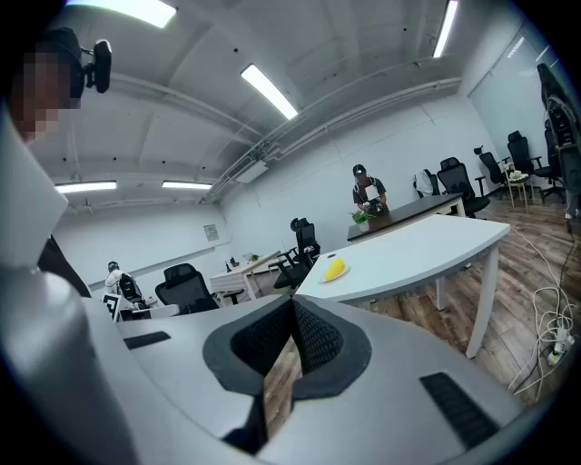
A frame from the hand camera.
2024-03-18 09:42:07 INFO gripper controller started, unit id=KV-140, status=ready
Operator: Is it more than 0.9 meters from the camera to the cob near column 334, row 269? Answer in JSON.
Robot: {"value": false}
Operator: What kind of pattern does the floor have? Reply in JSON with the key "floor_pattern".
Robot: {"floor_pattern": "wood grain planks"}
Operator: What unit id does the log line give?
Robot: The unit id in the log line is KV-140.
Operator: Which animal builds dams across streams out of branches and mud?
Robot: The beaver
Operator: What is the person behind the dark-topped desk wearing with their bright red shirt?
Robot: The shirt isn't bright red; it's dark.
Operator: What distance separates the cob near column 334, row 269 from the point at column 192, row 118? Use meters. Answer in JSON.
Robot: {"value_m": 3.29}
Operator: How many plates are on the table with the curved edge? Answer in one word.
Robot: One
